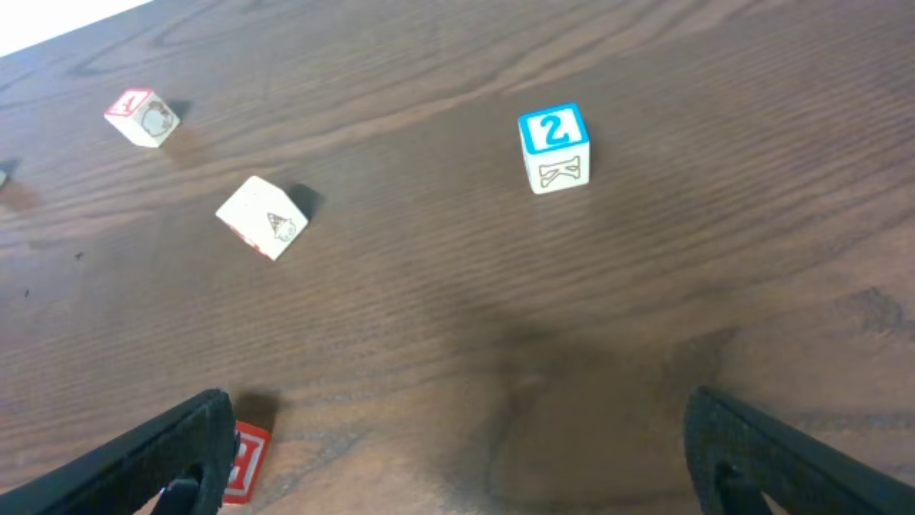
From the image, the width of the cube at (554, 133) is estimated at 3.1 centimeters.
